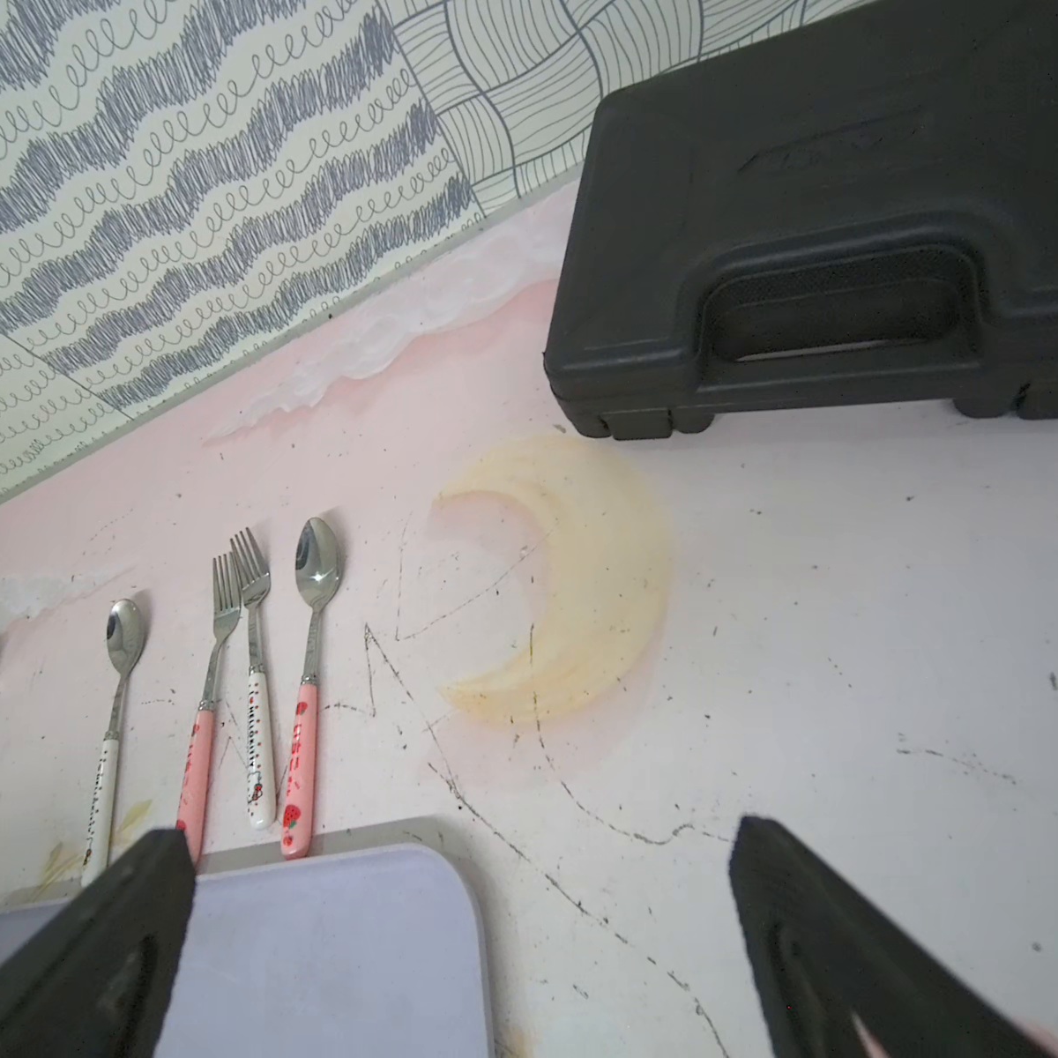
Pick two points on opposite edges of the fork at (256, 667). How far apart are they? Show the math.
Physical size ≈ 19.1 cm
Edge pixels: (248, 529), (267, 827)
Size in pixels = sqrt((267 - 248)^2 + (827 - 529)^2) = 299 px
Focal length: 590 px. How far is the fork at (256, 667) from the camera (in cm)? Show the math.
Depth = focal length * physical size / size in pixels = 590 * 19.1 / 299 = 37.7 cm
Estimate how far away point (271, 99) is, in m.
0.41
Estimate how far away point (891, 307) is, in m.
0.24
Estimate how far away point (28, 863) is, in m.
0.39
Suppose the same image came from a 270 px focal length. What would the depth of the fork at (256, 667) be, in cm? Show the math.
Depth = focal length * physical size / size in pixels = 270 * 19.1 / 299 = 17.2 cm
